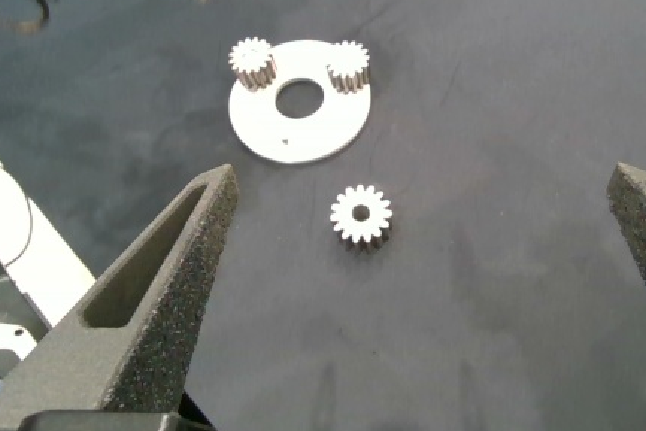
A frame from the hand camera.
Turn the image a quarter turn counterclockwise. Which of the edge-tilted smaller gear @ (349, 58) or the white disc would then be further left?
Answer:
The edge-tilted smaller gear.
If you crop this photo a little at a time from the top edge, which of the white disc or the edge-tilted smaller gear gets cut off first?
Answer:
The edge-tilted smaller gear.
